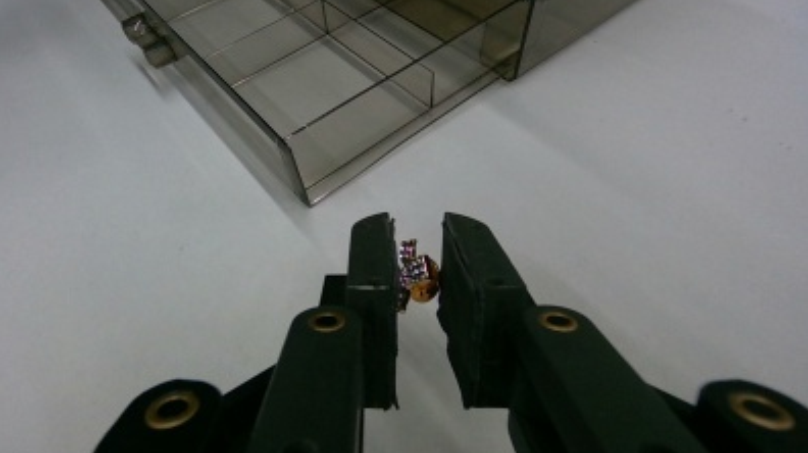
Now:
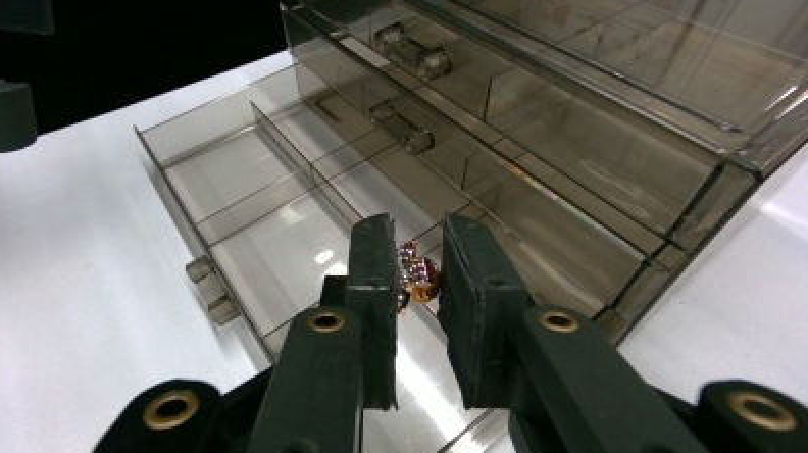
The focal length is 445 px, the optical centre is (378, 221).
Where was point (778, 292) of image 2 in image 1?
[683, 30]
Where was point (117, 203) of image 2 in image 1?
[58, 7]
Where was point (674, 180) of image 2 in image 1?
out of view
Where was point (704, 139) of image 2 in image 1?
out of view
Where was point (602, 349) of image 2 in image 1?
on the gripper
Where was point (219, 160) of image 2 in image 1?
out of view
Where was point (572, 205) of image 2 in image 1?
out of view
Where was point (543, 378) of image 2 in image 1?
on the gripper
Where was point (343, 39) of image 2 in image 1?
out of view
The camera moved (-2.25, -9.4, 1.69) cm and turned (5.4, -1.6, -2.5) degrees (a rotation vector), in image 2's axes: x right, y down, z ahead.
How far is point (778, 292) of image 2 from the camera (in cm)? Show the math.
In image 1: (683, 30)
Lens distortion: small
Without the rotation = (683, 30) rotated by (-5.4, 1.6, 2.5) degrees = (698, 88)
Parallax in y = 88 - 292 = -204 px
Pixels from centre = 88 - 221 = -133 px
Depth = (focal length × move down - pixels from centre × move ahead) / parallax = (445 × (-9.4) - (-133) × 1.69) / (-204) = (-4183 - (-224.77)) / (-204) = -3958.23 / (-204) = 19.4 cm
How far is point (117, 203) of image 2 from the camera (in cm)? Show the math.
In image 1: (58, 7)
Lens distortion: small
Without the rotation = (58, 7) rotated by (-5.4, 1.6, 2.5) degrees = (97, 47)
Parallax in y = 47 - 203 = -156 px
Pixels from centre = 47 - 221 = -174 px
Depth = (focal length × move down - pixels from centre × move ahead) / parallax = (445 × (-9.4) - (-174) × 1.69) / (-156) = (-4183 - (-294.06)) / (-156) = -3888.94 / (-156) = 24.9 cm
